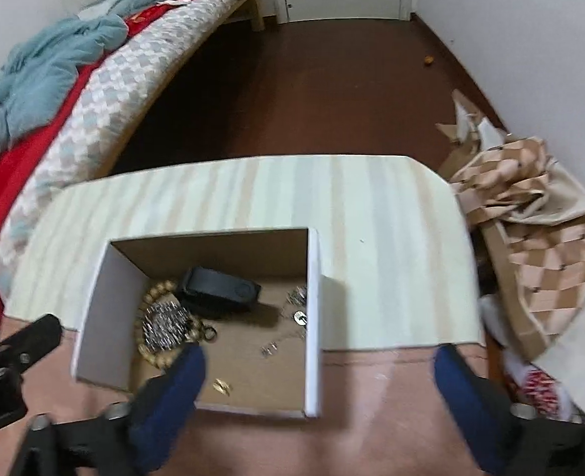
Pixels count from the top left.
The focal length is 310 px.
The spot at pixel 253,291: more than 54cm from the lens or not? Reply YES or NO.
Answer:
NO
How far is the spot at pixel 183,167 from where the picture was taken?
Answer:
37.2cm
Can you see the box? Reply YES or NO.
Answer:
YES
